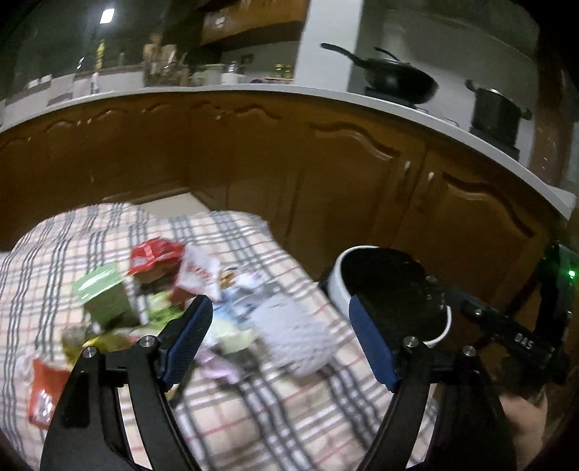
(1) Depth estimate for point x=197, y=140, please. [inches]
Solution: 49.1 inches
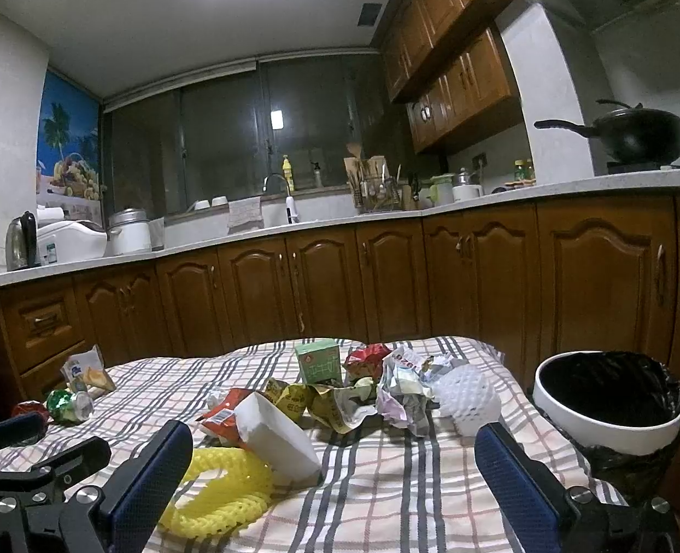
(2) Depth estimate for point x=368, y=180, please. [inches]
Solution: 81.3 inches
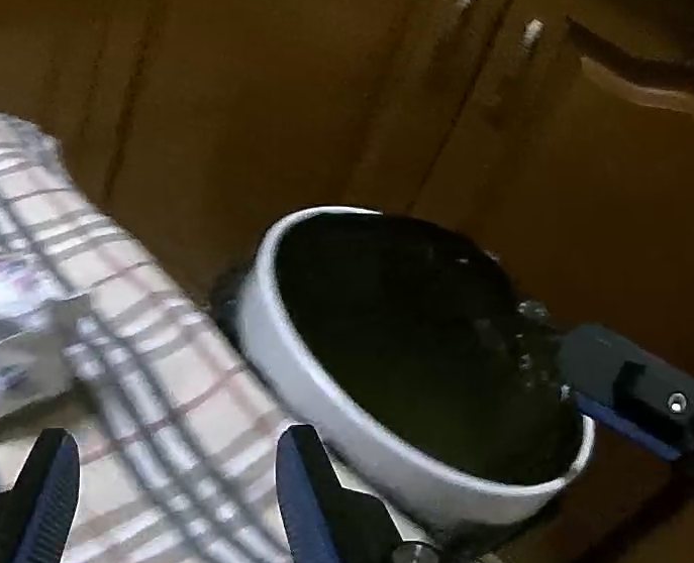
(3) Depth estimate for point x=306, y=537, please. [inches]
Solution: 3.9 inches
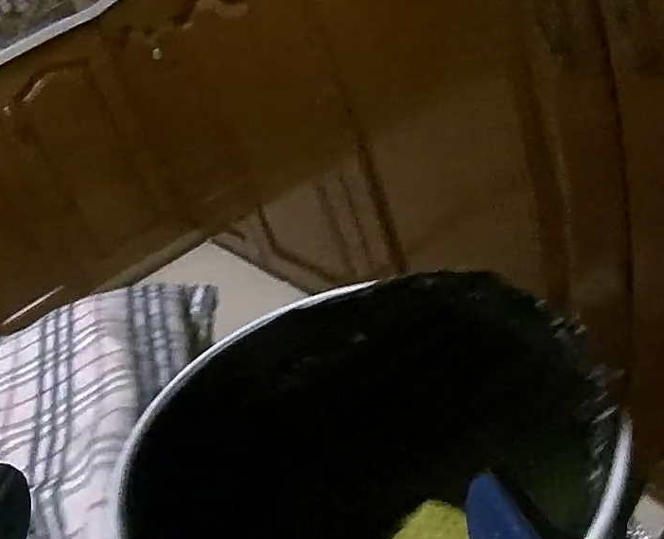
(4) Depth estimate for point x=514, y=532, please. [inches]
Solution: 3.5 inches
